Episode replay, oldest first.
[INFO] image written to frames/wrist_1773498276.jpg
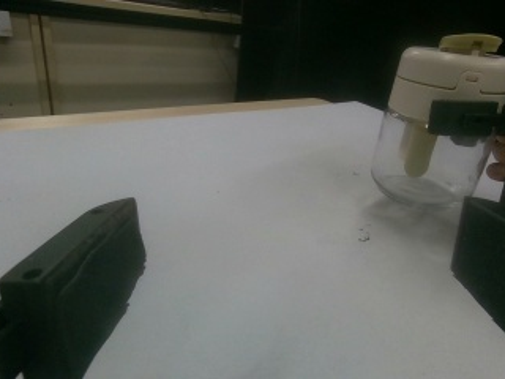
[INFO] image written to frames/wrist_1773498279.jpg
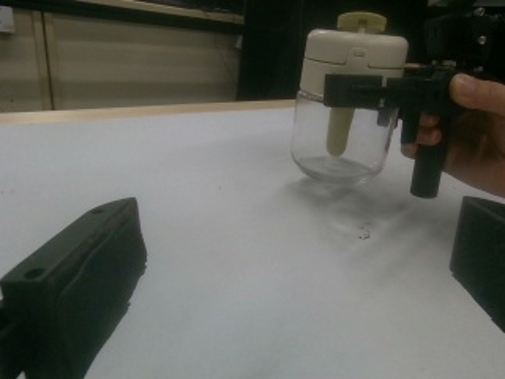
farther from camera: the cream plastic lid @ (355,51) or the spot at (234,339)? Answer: cream plastic lid @ (355,51)
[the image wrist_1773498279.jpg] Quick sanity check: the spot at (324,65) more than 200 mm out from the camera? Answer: Yes.
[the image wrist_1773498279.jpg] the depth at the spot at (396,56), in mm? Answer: 245
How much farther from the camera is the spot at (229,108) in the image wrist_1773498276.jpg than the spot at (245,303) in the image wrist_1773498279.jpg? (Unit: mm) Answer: 409
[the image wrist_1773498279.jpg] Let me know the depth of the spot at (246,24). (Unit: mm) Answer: 1521
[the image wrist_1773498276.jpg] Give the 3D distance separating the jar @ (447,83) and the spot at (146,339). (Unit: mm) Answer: 245
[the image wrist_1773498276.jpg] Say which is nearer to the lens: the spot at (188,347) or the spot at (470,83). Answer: spot at (188,347)
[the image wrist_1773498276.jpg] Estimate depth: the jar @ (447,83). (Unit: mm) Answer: 230
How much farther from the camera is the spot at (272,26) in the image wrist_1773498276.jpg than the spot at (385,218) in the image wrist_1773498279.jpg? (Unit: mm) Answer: 1071
